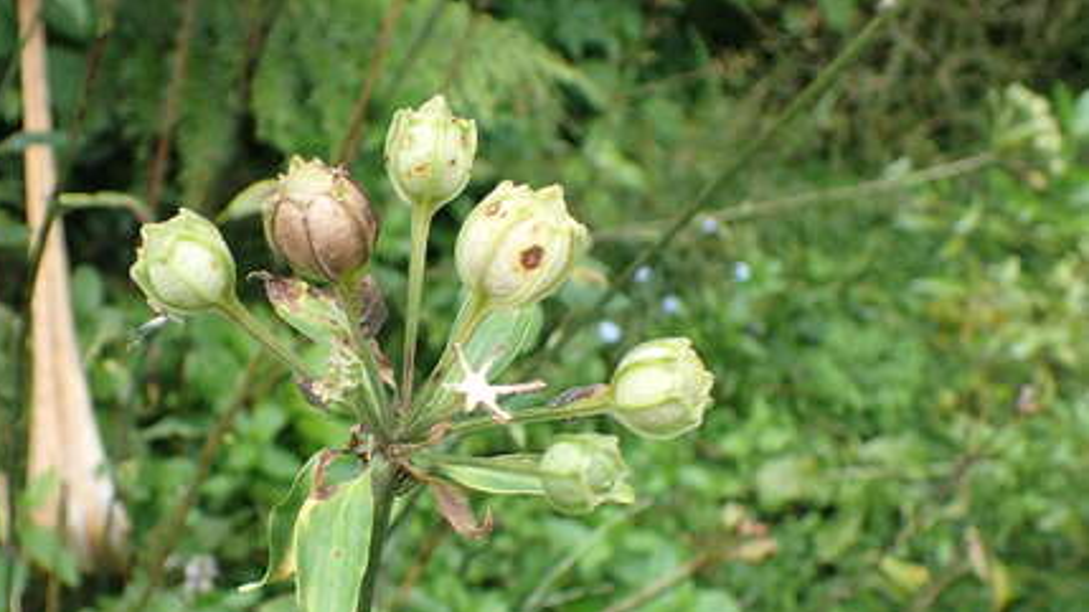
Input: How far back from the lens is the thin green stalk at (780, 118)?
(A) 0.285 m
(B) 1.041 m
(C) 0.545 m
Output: (C) 0.545 m
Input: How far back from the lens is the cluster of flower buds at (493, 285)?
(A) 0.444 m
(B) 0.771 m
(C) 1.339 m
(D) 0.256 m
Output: (A) 0.444 m
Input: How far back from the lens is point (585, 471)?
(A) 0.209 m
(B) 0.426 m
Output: (B) 0.426 m
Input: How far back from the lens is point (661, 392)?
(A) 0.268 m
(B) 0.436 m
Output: (B) 0.436 m
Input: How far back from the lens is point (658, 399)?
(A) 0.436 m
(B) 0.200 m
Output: (A) 0.436 m
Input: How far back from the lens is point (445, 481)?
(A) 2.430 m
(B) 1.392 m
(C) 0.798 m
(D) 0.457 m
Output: (D) 0.457 m
